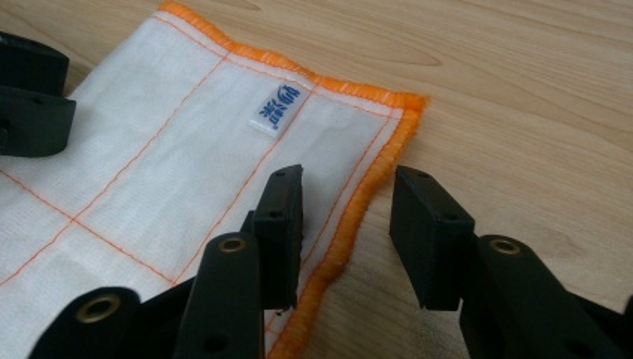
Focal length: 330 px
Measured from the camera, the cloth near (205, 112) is 13.7cm away.
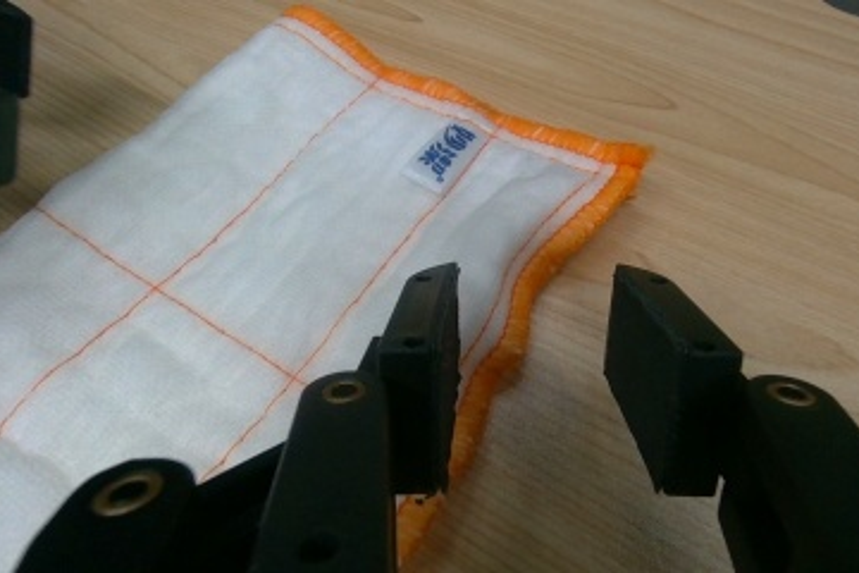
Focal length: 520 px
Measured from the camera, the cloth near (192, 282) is 13.8cm away.
